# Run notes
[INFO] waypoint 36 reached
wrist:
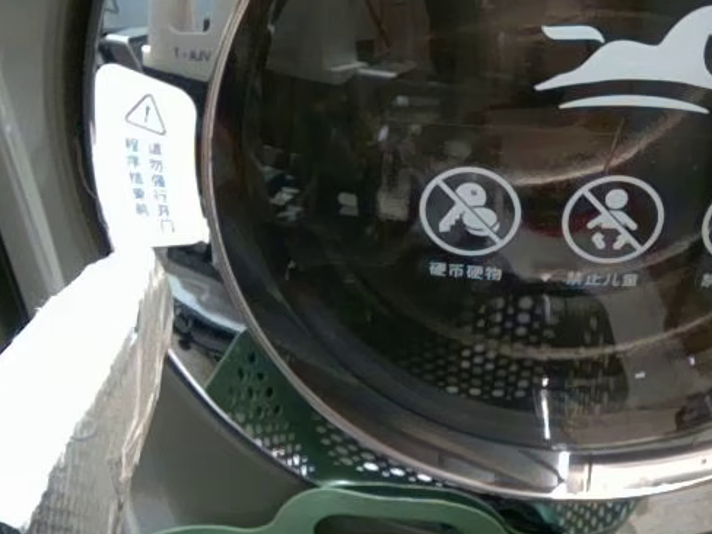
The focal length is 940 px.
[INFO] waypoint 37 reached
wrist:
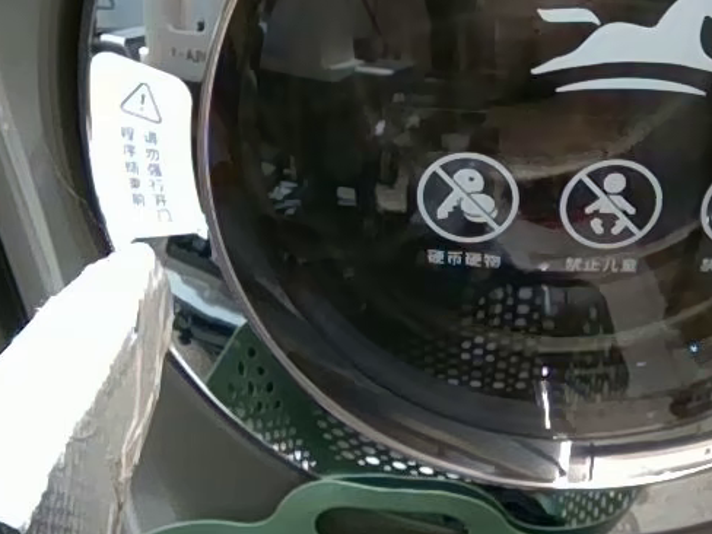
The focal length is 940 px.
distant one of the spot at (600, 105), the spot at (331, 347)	spot at (331, 347)
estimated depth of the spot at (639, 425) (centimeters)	56.5
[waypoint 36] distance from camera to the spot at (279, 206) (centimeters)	49.5
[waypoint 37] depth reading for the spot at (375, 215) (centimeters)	50.1
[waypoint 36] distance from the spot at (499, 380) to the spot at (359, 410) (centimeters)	8.4
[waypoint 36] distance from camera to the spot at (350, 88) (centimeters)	45.8
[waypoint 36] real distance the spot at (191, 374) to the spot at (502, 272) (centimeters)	19.1
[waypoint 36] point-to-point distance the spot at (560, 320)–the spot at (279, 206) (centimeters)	16.7
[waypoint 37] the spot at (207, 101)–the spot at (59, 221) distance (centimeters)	11.8
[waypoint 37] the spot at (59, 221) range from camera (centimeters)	52.3
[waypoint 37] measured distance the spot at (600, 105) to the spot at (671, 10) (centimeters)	5.5
